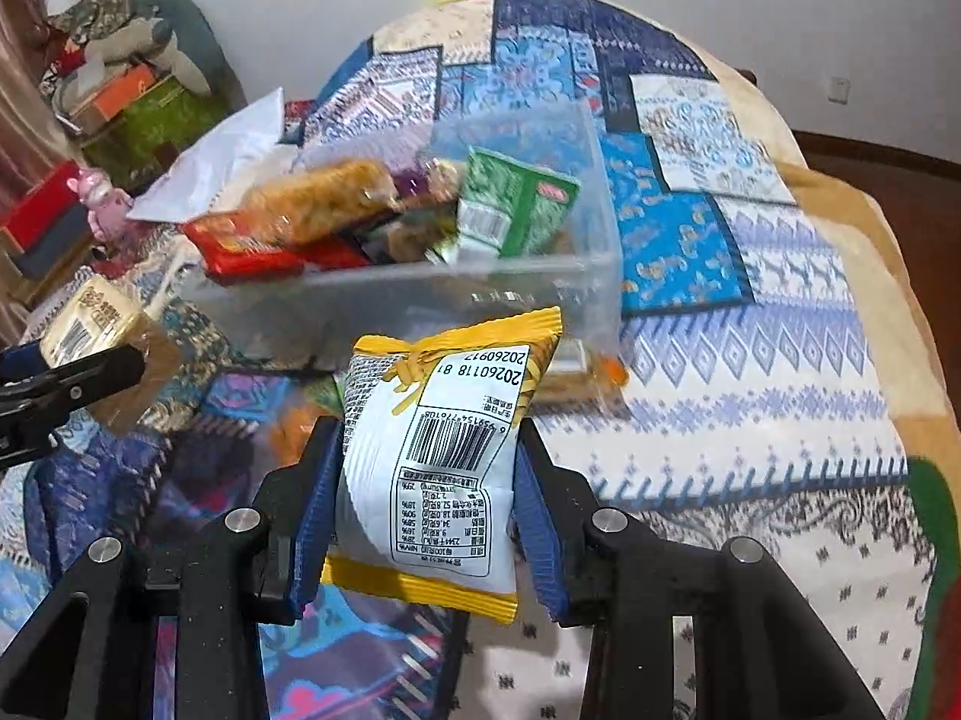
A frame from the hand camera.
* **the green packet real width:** 2.0 inches
